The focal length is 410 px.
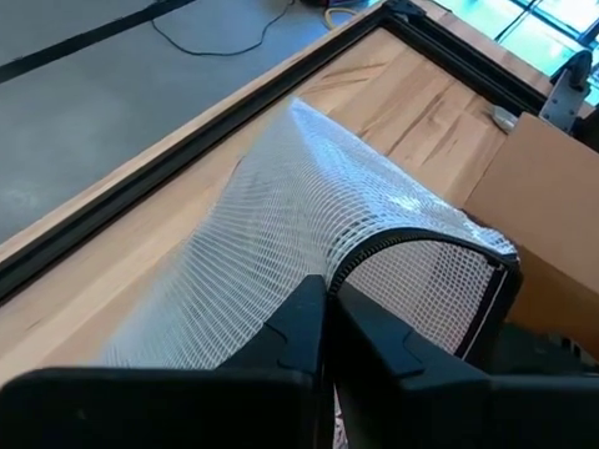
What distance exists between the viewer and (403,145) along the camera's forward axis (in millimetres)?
525

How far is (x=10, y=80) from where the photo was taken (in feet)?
4.396

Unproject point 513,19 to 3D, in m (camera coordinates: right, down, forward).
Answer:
(1.399, -1.345, 2.680)

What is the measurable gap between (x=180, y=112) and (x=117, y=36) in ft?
1.515

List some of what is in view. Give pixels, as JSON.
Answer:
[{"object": "mesh bag", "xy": [307, 213]}]

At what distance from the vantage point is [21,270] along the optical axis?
0.992ft

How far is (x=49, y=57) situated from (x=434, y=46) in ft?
4.671

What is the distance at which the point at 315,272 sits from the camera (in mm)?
120

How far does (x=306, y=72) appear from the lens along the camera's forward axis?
535 mm

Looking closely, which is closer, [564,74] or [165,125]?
[564,74]

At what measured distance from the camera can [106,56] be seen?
5.014ft

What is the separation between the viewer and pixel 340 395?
8.8 centimetres

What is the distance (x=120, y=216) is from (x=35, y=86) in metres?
1.335

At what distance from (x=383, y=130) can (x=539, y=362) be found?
0.343 metres

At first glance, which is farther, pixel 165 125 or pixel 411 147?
pixel 165 125

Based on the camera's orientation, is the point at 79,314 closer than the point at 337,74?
Yes

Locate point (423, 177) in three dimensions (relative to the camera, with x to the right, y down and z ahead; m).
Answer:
(0.153, -0.058, 0.504)

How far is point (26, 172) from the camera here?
1189 mm
